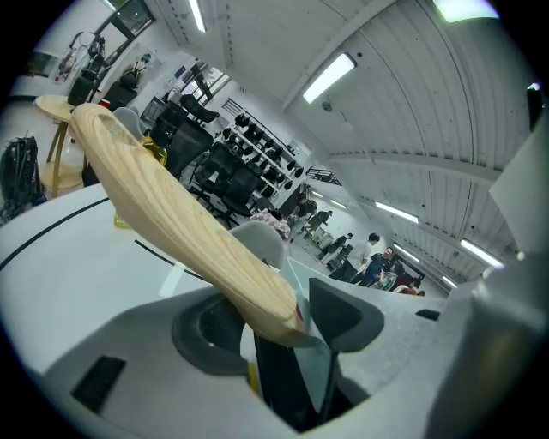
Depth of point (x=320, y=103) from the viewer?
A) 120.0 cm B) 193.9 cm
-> B
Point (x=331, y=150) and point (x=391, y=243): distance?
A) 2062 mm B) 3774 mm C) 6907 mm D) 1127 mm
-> B
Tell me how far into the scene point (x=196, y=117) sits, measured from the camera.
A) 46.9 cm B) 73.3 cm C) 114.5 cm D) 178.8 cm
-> B
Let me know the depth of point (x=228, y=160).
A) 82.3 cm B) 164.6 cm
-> B
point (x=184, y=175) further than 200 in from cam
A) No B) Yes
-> A
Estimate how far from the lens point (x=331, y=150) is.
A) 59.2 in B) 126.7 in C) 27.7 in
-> B
